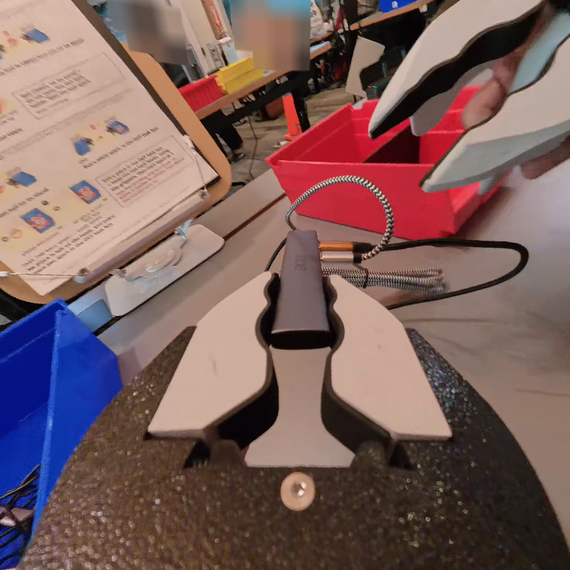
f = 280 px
The spot at pixel (279, 455) or the spot at pixel (385, 298), which one's closer? Format: JSON
=> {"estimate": "spot at pixel (279, 455)"}
Judging from the image, how far is the spot at pixel (385, 298) from the spot at pixel (299, 334), in cm? Format: JSON
=> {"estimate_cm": 22.9}
Measured from the camera, is the spot at pixel (232, 146) farther than the spot at pixel (168, 213)? Format: JSON
=> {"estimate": true}
